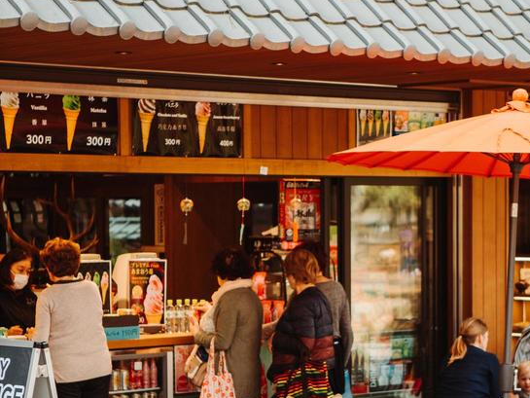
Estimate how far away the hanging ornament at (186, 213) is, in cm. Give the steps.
Edges: (186, 197), (186, 245)
Real size ≈ 36.6 cm
Size in pixels = 245 − 197 = 48 px
Focal length ≈ 1460 px
Depth = focal length × real size / size in pixels = 1460 × 36.6 / 48 = 1113.2 cm
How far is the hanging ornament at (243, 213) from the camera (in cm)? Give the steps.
Edges: (242, 197), (242, 245)
Real size ≈ 38.0 cm
Size in pixels = 245 − 197 = 48 px
Depth = focal length × real size / size in pixels = 1460 × 38.0 / 48 = 1155.8 cm
